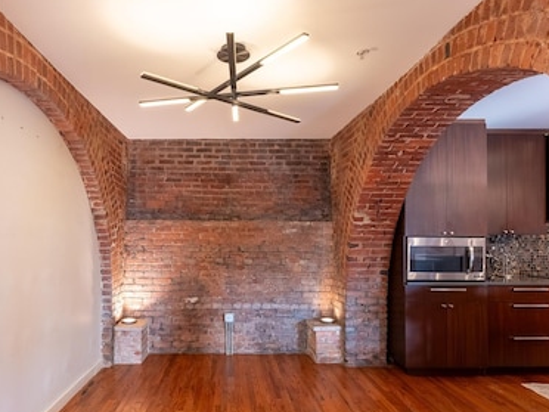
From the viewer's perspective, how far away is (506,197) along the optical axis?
15.2ft

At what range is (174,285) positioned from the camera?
439 cm

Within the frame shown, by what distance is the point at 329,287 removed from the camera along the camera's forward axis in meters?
4.64

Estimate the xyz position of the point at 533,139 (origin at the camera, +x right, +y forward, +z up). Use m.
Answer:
(2.85, 4.71, 0.72)

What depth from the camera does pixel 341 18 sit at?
2183 millimetres

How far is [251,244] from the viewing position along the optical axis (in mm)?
4554

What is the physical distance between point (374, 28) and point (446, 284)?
8.92 ft

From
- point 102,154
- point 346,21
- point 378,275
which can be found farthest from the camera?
point 378,275

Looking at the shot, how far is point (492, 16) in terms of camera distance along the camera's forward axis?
82.7 inches

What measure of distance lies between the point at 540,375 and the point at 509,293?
33.9 inches

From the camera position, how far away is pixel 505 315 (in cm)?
405

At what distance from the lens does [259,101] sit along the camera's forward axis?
10.9 feet

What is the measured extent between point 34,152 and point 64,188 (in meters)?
0.53

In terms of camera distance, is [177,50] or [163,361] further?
[163,361]

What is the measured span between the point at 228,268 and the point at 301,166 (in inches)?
60.2

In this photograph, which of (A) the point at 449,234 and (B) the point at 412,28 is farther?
(A) the point at 449,234

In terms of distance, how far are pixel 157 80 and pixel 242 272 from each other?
287cm

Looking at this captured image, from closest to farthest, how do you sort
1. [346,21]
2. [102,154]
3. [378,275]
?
1. [346,21]
2. [102,154]
3. [378,275]

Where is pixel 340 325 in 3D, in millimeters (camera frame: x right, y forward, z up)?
(698, 4251, -1339)

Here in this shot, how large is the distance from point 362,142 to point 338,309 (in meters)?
1.88

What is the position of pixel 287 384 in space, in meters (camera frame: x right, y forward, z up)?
(0.10, 3.51, -1.69)

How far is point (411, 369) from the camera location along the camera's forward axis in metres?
3.93

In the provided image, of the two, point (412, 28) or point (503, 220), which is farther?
point (503, 220)
